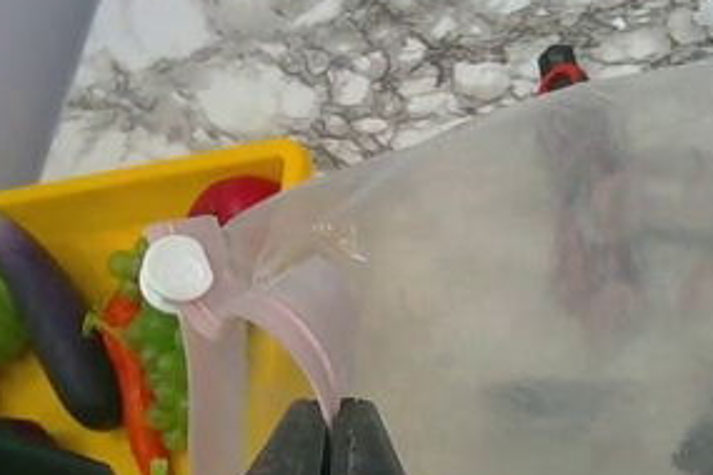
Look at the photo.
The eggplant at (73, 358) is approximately 40 millimeters in width.
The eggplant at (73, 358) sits 626 millimeters from the camera.
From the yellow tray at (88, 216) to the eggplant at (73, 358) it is 110 millimeters.
